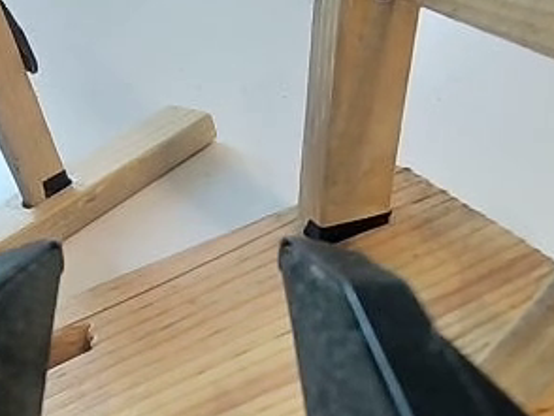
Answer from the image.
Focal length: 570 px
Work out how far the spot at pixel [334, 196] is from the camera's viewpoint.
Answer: Looks like 0.232 m.
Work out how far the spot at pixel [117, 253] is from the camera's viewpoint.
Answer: Looks like 0.266 m.
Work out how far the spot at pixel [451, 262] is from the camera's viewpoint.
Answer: Looks like 0.229 m.
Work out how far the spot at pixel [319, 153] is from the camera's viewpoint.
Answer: Looks like 0.225 m.
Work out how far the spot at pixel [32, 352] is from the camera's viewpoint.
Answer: Looks like 0.084 m.
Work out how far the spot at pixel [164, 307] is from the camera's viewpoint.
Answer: Looks like 0.214 m.
